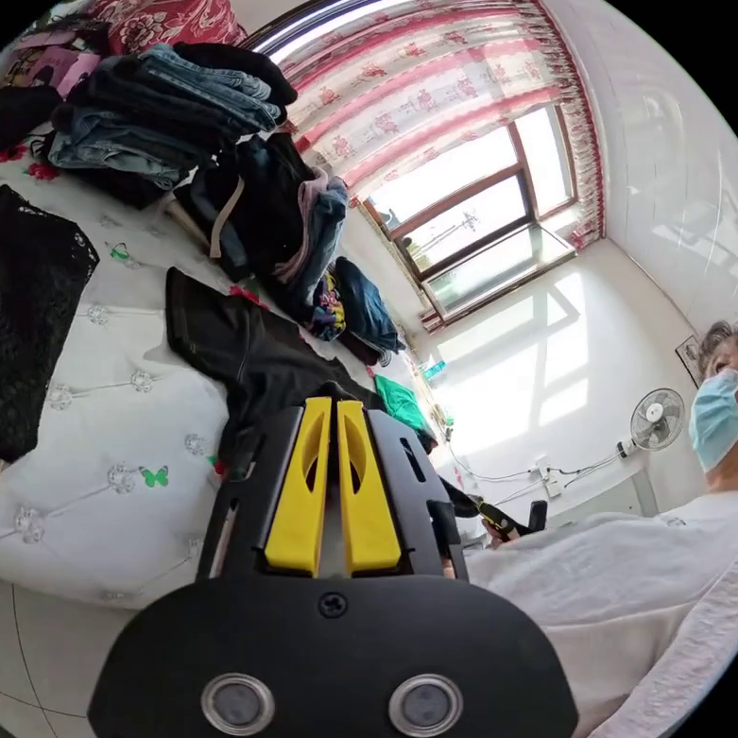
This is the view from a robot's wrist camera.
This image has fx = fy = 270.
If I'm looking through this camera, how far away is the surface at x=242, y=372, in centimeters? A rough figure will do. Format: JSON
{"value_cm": 49}

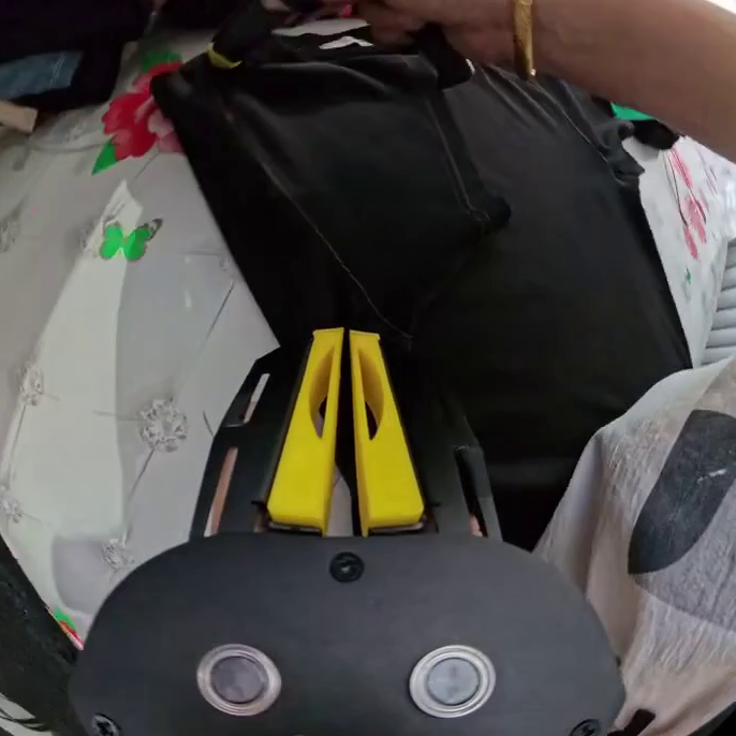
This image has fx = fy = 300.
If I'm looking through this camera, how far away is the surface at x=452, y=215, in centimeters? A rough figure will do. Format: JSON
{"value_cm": 22}

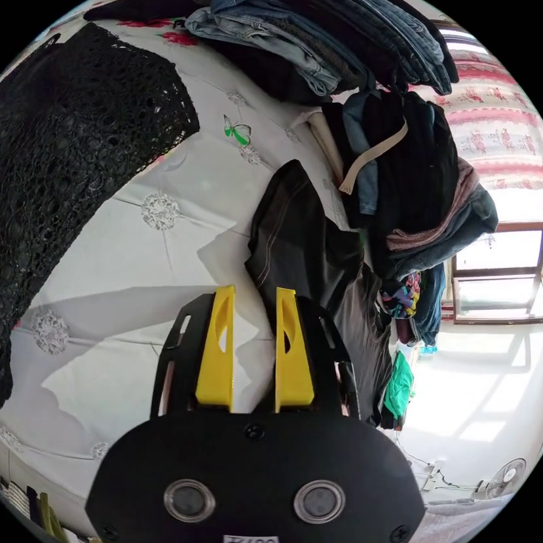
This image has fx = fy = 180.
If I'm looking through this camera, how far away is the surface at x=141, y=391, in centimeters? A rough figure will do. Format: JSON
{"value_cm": 12}

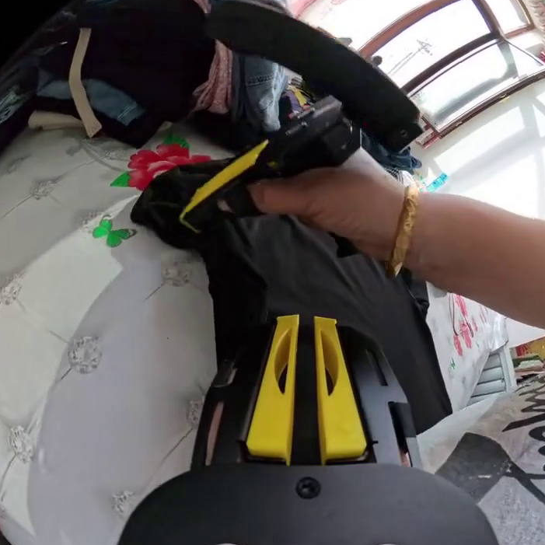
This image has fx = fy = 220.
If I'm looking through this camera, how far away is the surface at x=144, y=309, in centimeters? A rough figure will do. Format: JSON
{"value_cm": 21}

